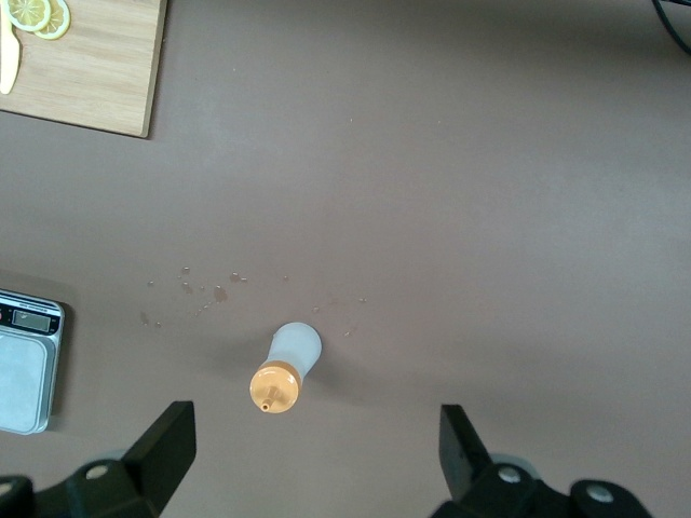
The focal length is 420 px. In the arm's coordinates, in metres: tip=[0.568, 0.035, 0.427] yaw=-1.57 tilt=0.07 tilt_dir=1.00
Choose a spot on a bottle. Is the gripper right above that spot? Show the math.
Bottle: pixel (296, 345)
Spot straight below the gripper: (355, 278)
Offset right in the image ≈ -0.074 m
Offset up in the image ≈ -0.077 m
Image right, in the arm's axes = (cos(yaw), sin(yaw)) = (cos(-1.57), sin(-1.57)) = (0.001, -1.000)
Image up, in the arm's axes = (-sin(yaw), cos(yaw)) = (1.000, 0.001)
Move = offset right × image right + offset up × image up = -0.074 × (0.001, -1.000) + (-0.077) × (1.000, 0.001) = (-0.077, 0.074) m
New position = tip + move = (0.568, 0.035) + (-0.077, 0.074) = (0.491, 0.109) m
Distance to move = √((-0.077)² + 0.074²) = 0.107 m
Lined up (within 0.02 m)? 0.107 ≥ 0.02, so no
